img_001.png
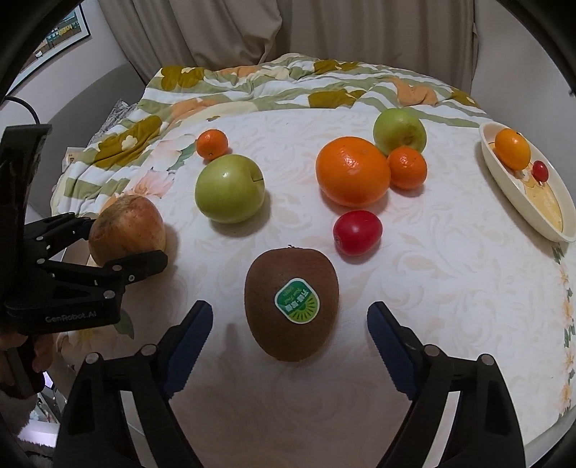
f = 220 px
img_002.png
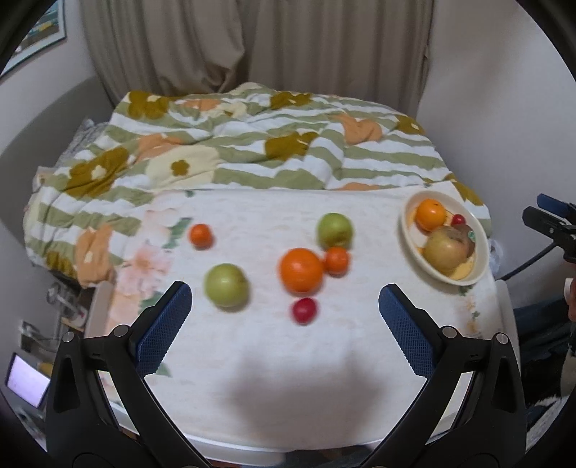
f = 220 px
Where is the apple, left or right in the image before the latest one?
left
